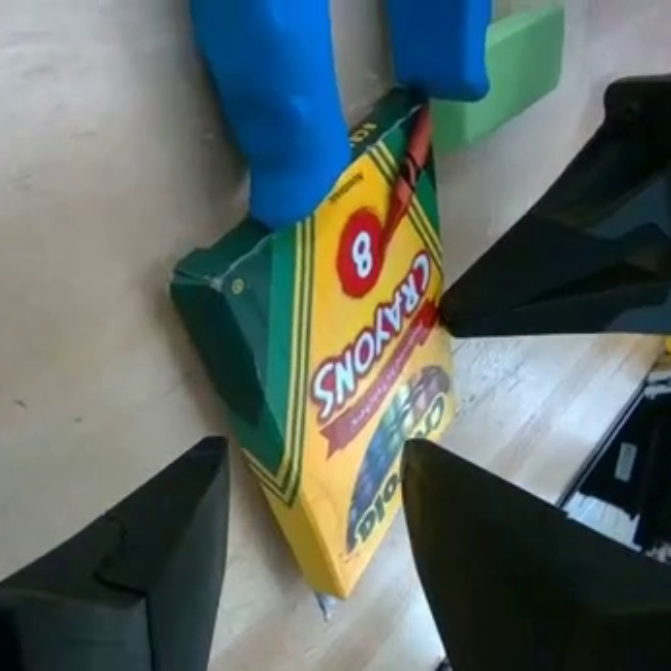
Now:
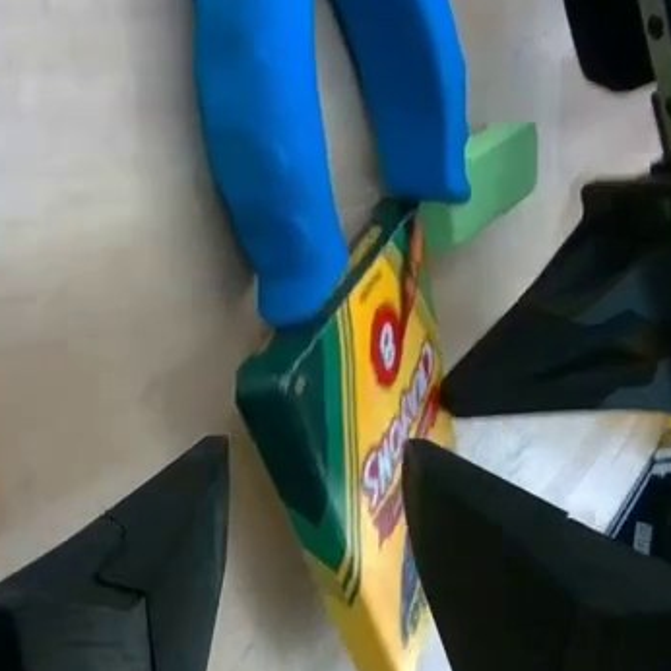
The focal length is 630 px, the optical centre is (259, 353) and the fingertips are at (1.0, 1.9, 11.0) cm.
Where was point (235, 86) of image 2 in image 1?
out of view
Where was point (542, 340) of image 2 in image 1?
[551, 254]
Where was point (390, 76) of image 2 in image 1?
out of view
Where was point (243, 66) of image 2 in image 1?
out of view
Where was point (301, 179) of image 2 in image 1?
[300, 57]
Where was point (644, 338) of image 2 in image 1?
[660, 255]
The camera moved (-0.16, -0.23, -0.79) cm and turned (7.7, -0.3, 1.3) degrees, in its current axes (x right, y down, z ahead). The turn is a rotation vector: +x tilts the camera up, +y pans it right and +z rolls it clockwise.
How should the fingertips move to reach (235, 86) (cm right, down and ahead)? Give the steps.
Same point in image 1: out of view, so can't triangulate
Depth by eye ≈ 9.8 cm
Right of the camera = (x − centre x) × depth ÷ focal length = (235 − 259) × 9.8 ÷ 630 = -0.4 cm
Down from the camera = (y − centre y) × depth ÷ focal length = (86 − 353) × 9.8 ÷ 630 = -4.2 cm
Offset = (right, down, depth) − fingertips = (-0.4, -4.2, 9.8) − (1.0, 1.9, 11.0) = (-1.4, -6.1, -1.2) cm
Would the fingertips close on that exact spot? no
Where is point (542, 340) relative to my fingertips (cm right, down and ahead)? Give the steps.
Same point in image 1: (551, 254)
Lens distortion: small
Without the rotation = (551, 254) rotated by (-7.7, 0.3, -1.3) degrees = (550, 333)
Shift in x = 550 − 542 = 8 px, too small to triangulate
Depth by eye ≈ 16.4 cm
Right of the camera = (x − centre x) × depth ÷ focal length = (542 − 259) × 16.4 ÷ 630 = 7.4 cm
Down from the camera = (y − centre y) × depth ÷ focal length = (340 − 353) × 16.4 ÷ 630 = -0.3 cm
Offset = (right, down, depth) − fingertips = (7.4, -0.3, 16.4) − (1.0, 1.9, 11.0) = (6.4, -2.2, 5.4) cm
Would the fingertips close on that exact spot? no
